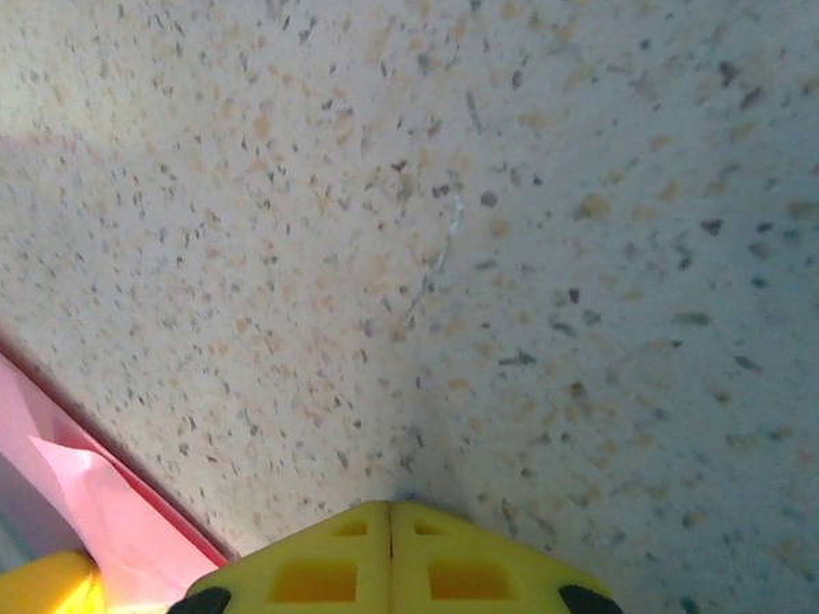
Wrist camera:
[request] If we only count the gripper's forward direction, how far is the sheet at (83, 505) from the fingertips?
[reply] 0.066 m
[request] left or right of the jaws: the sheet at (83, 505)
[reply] Left
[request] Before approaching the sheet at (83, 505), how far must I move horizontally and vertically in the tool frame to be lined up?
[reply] 0.104 m left, then 0.060 m down
